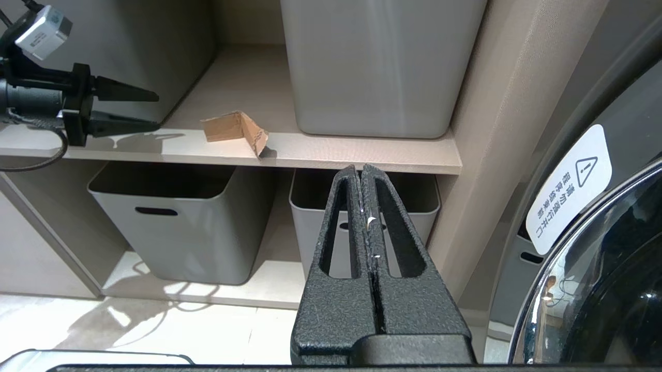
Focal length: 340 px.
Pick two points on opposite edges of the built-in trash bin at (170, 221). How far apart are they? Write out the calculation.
Actual size ≈ 32.2 cm
Opposite edges: (111, 219), (264, 226)
Size in the image = sqrt((264 - 111)^2 + (226 - 219)^2) = 153 px
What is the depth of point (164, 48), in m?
0.534
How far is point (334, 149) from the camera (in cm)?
50.1
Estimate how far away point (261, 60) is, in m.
0.719
